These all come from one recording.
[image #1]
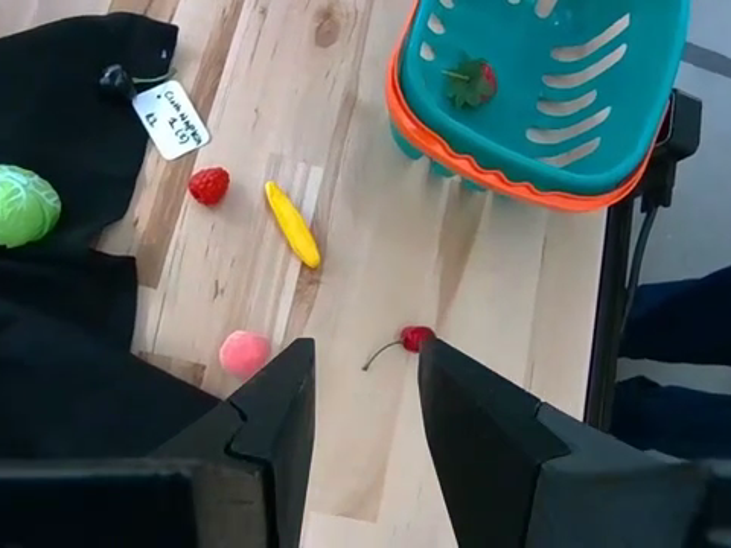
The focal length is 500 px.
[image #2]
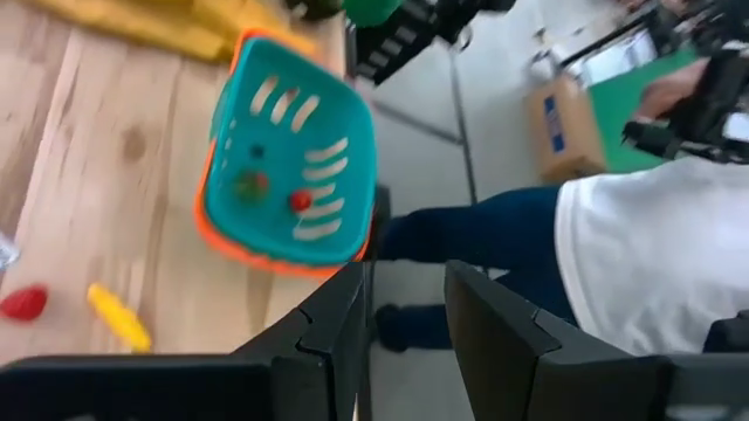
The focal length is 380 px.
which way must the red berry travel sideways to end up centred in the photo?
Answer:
right
